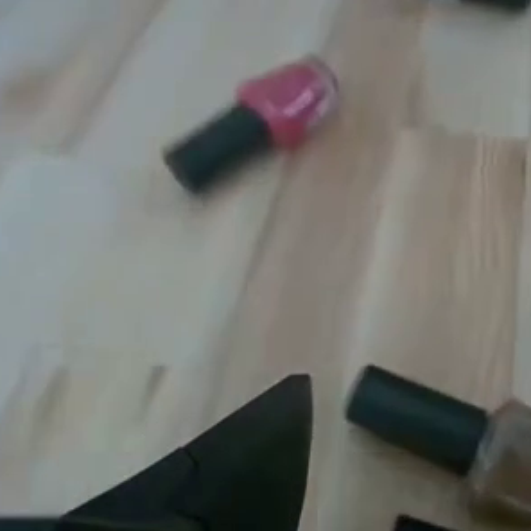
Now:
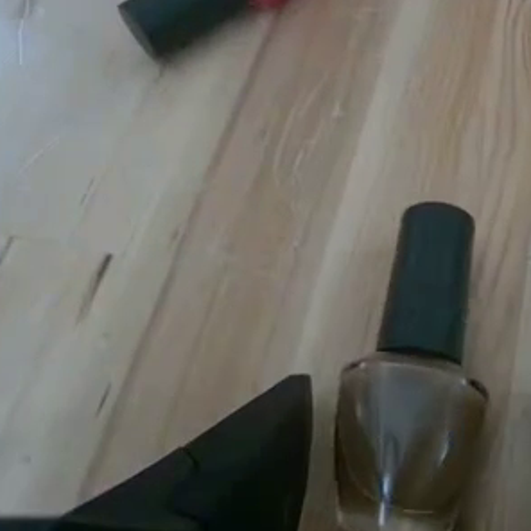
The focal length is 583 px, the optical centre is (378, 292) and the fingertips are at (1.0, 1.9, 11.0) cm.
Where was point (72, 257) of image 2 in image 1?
[131, 368]
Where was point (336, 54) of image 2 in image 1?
[346, 188]
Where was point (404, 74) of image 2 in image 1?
[403, 205]
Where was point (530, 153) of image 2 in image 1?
[508, 271]
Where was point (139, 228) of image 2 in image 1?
[188, 342]
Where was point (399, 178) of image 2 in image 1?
[403, 295]
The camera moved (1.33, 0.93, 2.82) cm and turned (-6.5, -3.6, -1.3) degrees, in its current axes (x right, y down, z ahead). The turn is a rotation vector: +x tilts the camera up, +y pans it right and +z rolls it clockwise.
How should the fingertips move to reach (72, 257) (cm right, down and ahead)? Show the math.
Same point in image 1: (131, 368)
Lens distortion: small
With the camera's turn undone = (131, 368) rotated by (6.5, 3.6, 1.3) degrees = (174, 295)
Disparity in x = 174 - 72 = 102 px
Pixels from centre = 174 - 378 = -204 px
Depth = (focal length * move right - pixels from centre * move ahead) / disparity = (583 * 1.33 - (-204) * 2.82) / 102 = (775.39 - (-575.28)) / 102 = 1350.67 / 102 = 13.2 cm
Right of the camera = (x - centre x) * depth / focal length = (72 - 378) * 13.2 / 583 = -6.9 cm
Down from the camera = (y - centre y) * depth / focal length = (257 - 292) * 13.2 / 583 = -0.8 cm
Offset = (right, down, depth) - fingertips = (-6.9, -0.8, 13.2) - (1.0, 1.9, 11.0) = (-7.9, -2.7, 2.2) cm
Is that point where the fingertips would close? no
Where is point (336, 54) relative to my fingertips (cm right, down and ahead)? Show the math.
Same point in image 1: (346, 188)
Lens distortion: small
With the camera's turn undone = (346, 188) rotated by (6.5, 3.6, 1.3) degrees = (386, 118)
Disparity in y = 118 - 54 = 64 px
Pixels from centre = 118 - 292 = -174 px
Depth = (focal length * move down - pixels from centre * move ahead) / disparity = (583 * 0.93 - (-174) * 2.82) / 64 = (542.19 - (-490.68)) / 64 = 1032.87 / 64 = 16.1 cm
Right of the camera = (x - centre x) * depth / focal length = (336 - 378) * 16.1 / 583 = -1.2 cm
Down from the camera = (y - centre y) * depth / focal length = (54 - 292) * 16.1 / 583 = -6.6 cm
Offset = (right, down, depth) - fingertips = (-1.2, -6.6, 16.1) - (1.0, 1.9, 11.0) = (-2.2, -8.5, 5.1) cm
Is that point where the fingertips would close? no
